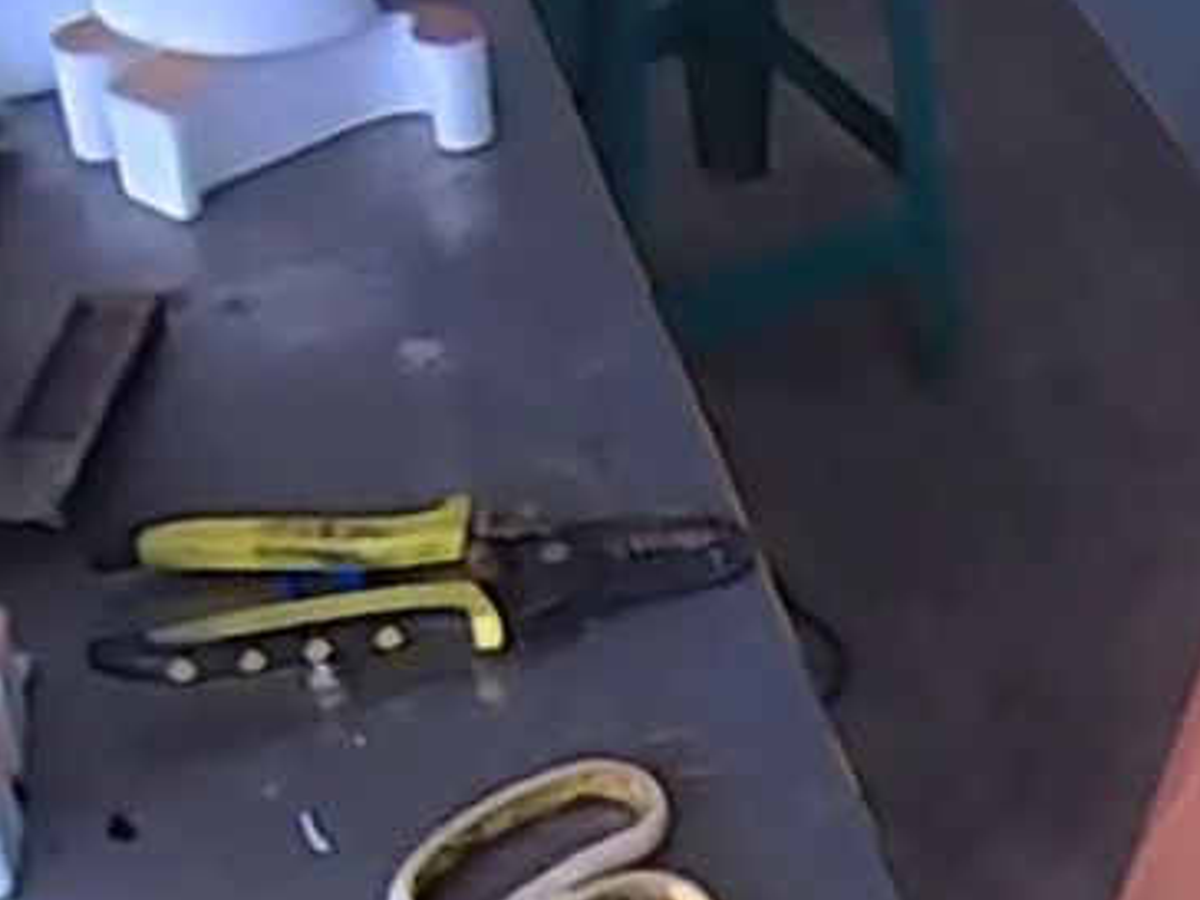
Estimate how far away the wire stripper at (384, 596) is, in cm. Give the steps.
Endpoints: (134, 571), (750, 538)
Real size ≈ 17.0 cm
Apparent size = √((750 − 134)² + (571 − 538)²) = 617 px
Focal length ≈ 2330 px
Distance = focal length × real size ÷ apparent size = 2330 × 17.0 ÷ 617 = 64.2 cm
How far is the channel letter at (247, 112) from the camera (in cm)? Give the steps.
Endpoints: (64, 120), (494, 103)
Real size ≈ 14.8 cm
Apparent size = √((494 − 64)² + (120 − 103)²) = 430 px
Distance = focal length × real size ÷ apparent size = 2330 × 14.8 ÷ 430 = 80.2 cm
